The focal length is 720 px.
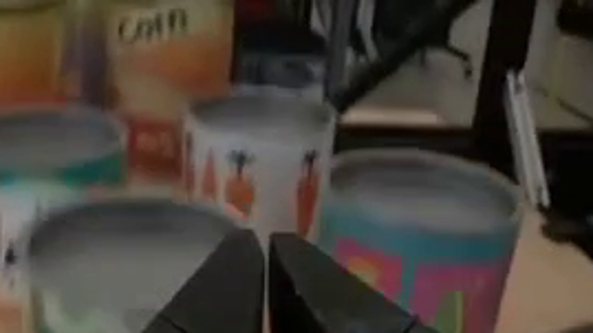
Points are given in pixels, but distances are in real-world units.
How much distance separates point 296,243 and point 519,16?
764 mm

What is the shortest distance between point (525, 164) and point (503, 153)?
5.4 cm

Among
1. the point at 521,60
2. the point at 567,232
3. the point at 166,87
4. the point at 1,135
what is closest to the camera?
the point at 1,135

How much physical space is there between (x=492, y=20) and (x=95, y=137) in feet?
2.105

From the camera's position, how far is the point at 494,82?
83.9cm

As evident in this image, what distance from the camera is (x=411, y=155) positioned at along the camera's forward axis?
258mm

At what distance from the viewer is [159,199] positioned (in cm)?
20.1

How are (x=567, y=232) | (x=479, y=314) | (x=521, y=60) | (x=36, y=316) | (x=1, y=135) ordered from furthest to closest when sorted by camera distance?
(x=521, y=60) > (x=567, y=232) > (x=1, y=135) > (x=479, y=314) > (x=36, y=316)

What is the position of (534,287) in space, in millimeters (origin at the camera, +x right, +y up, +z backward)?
(189, -97, -603)

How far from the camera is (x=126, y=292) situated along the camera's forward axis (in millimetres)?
171

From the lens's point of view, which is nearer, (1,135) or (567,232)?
(1,135)

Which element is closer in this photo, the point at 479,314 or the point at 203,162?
the point at 479,314

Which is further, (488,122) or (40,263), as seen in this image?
(488,122)

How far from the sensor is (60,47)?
31.3 cm

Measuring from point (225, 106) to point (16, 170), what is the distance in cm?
10.4

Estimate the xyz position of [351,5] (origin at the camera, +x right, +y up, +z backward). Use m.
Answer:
(0.198, 0.604, -2.703)

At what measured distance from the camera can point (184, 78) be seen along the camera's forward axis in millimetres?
346

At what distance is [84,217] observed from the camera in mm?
193

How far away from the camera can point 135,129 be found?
0.354 meters

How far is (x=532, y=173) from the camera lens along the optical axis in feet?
2.597

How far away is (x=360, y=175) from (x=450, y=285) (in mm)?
50

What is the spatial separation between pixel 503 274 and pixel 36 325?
13.8cm

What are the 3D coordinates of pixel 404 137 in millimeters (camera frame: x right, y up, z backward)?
(127, 35, -881)
